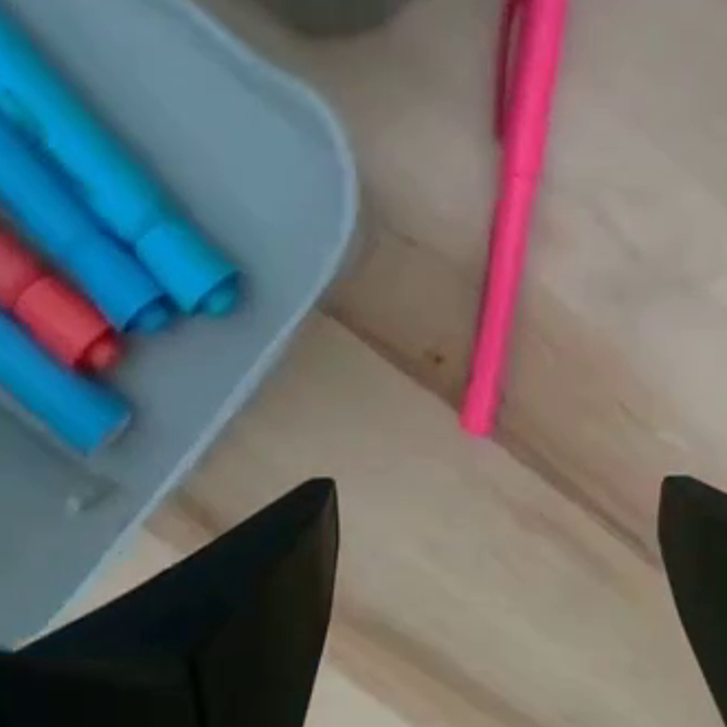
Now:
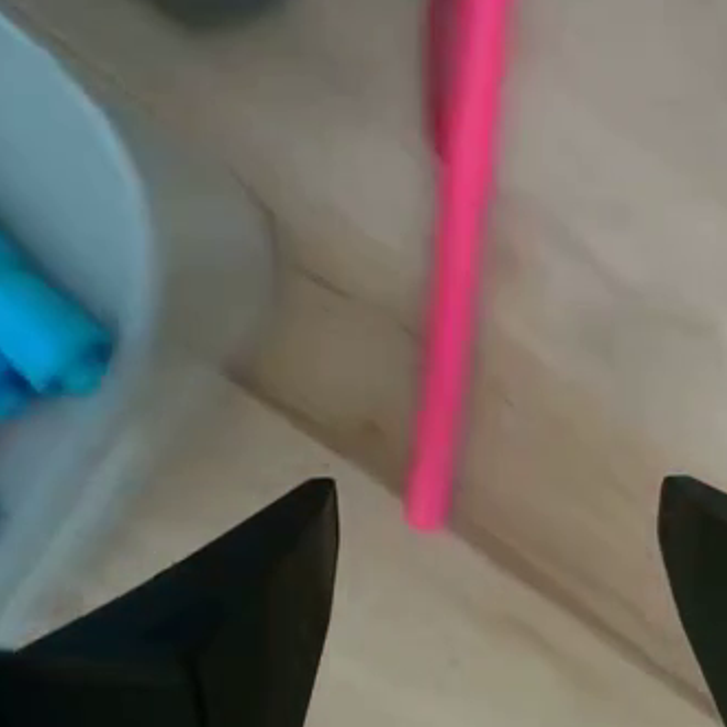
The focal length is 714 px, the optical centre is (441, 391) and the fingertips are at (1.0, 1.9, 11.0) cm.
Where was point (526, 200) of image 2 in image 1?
[562, 180]
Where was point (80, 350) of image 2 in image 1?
[223, 280]
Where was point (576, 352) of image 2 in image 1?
[598, 302]
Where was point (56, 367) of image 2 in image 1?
[205, 292]
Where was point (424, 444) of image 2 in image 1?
[478, 371]
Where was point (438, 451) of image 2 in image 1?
[488, 377]
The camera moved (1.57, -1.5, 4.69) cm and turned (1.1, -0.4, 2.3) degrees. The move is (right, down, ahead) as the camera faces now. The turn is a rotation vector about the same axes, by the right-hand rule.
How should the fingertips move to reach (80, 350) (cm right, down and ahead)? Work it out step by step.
In image 1: (223, 280)
Lens distortion: small
With the camera's turn undone = (223, 280) rotated by (-1.1, 0.4, -2.3) degrees = (225, 303)
Disparity in x = 225 - 80 = 145 px
Pixels from centre = 225 - 441 = -216 px
Depth = (focal length * move right - pixels from centre * move ahead) / disparity = (714 * 1.57 - (-216) * 4.69) / 145 = (1120.98 - (-1013.04)) / 145 = 2134.02 / 145 = 14.7 cm
Right of the camera = (x - centre x) * depth / focal length = (80 - 441) * 14.7 / 714 = -7.4 cm
Down from the camera = (y - centre y) * depth / focal length = (350 - 391) * 14.7 / 714 = -0.8 cm
Offset = (right, down, depth) - fingertips = (-7.4, -0.8, 14.7) - (1.0, 1.9, 11.0) = (-8.4, -2.7, 3.7) cm
Between the fingers? no
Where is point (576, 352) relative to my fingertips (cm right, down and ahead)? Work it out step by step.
In image 1: (598, 302)
Lens distortion: small
With the camera's turn undone = (598, 302) rotated by (-1.1, 0.4, -2.3) degrees = (599, 309)
Disparity in y = 309 - 352 = -43 px
Pixels from centre = 309 - 391 = -82 px
Depth = (focal length * move down - pixels from centre * move ahead) / disparity = (714 * (-1.5) - (-82) * 4.69) / (-43) = (-1071 - (-384.58)) / (-43) = -686.42 / (-43) = 16.0 cm
Right of the camera = (x - centre x) * depth / focal length = (576 - 441) * 16.0 / 714 = 3.0 cm
Down from the camera = (y - centre y) * depth / focal length = (352 - 391) * 16.0 / 714 = -0.9 cm
Offset = (right, down, depth) - fingertips = (3.0, -0.9, 16.0) - (1.0, 1.9, 11.0) = (2.0, -2.8, 5.0) cm
Between the fingers? no
